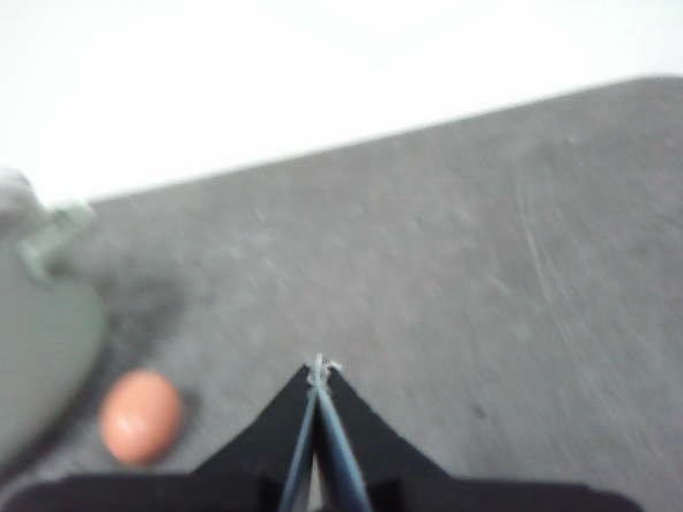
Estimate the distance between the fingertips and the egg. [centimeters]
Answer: 21.2cm.
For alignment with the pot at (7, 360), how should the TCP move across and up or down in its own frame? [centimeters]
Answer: Left by 18.5cm and down by 8.5cm.
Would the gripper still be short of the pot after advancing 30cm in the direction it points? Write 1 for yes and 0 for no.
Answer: 0
